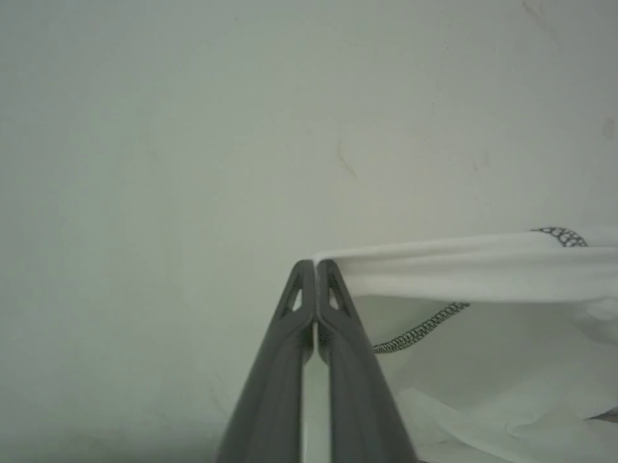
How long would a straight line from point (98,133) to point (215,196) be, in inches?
3.3

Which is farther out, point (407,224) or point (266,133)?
point (407,224)

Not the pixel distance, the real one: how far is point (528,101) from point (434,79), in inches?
2.6

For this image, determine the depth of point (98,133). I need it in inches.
8.3

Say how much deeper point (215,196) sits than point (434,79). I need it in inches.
1.7

